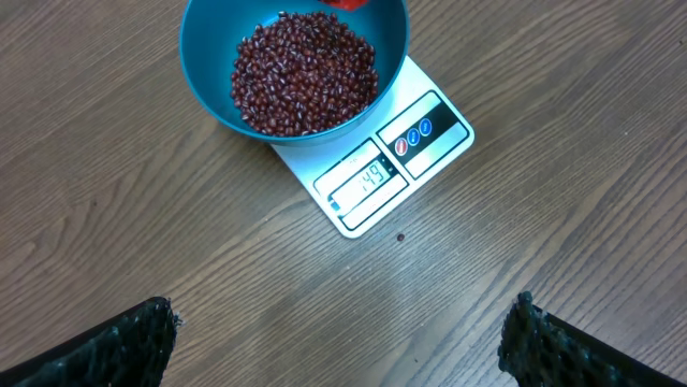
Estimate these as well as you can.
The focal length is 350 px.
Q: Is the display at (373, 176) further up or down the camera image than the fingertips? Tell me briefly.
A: The display at (373, 176) is further up in the camera image.
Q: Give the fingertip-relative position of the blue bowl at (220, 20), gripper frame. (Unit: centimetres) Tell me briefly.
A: Travel 10.4 cm left, 7.5 cm up and 25.2 cm forward.
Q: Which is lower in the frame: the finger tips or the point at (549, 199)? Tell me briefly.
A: The finger tips are lower in the frame.
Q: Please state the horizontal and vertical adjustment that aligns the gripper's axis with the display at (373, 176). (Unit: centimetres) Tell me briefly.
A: Move 2.5 cm right and 5.0 cm down.
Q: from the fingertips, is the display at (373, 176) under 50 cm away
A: yes
